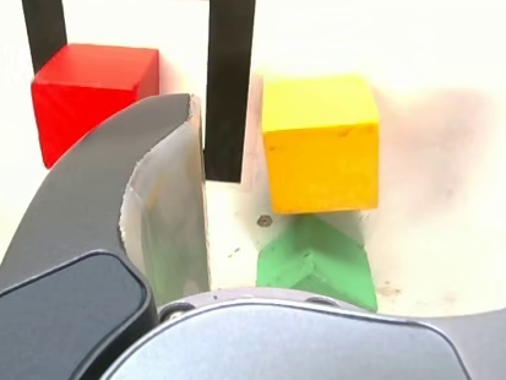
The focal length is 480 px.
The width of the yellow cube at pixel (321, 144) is 4.0cm.
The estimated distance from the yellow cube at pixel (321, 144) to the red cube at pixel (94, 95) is 8.4cm.
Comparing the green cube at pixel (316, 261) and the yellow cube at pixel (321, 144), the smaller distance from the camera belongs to the yellow cube.
